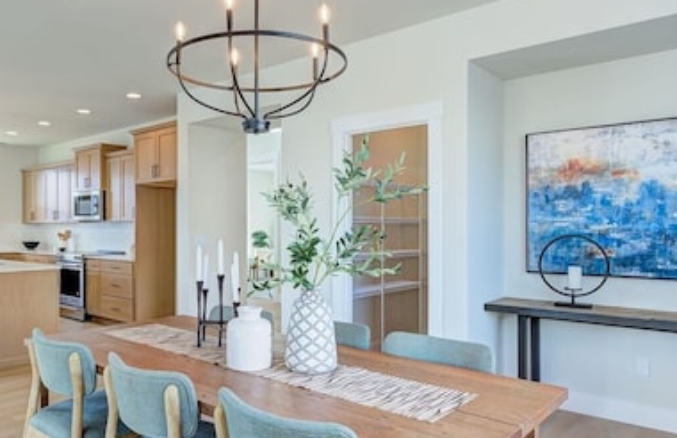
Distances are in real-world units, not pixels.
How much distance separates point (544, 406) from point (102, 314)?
19.5 feet

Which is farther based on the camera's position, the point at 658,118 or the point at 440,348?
the point at 658,118

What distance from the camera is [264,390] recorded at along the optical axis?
5.94 feet

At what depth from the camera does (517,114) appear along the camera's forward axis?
164 inches

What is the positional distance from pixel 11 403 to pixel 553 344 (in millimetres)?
3843

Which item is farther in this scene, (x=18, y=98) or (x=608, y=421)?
(x=18, y=98)

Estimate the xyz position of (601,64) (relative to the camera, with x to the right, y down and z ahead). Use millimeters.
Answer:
(1654, -986, 3892)

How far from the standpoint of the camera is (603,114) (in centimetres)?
390

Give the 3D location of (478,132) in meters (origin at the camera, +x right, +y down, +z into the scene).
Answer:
(0.87, -0.55, 3.75)

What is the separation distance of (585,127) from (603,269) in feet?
3.08

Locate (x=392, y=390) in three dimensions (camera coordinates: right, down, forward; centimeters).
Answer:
(17, 57, 187)

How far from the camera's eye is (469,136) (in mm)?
3629

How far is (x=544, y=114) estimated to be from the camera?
4.08 meters

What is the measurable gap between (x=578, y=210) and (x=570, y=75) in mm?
903

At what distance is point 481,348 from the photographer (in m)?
2.28

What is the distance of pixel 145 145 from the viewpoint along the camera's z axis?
6.01 meters

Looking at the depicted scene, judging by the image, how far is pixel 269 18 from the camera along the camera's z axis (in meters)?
3.52

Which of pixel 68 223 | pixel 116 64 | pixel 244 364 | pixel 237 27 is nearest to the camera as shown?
pixel 244 364

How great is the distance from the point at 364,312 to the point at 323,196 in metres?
1.03

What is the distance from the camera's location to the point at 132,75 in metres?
4.64

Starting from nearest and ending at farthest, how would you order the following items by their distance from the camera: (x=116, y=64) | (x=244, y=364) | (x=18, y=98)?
(x=244, y=364), (x=116, y=64), (x=18, y=98)

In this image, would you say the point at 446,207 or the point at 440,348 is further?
the point at 446,207

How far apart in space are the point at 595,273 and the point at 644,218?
441 millimetres
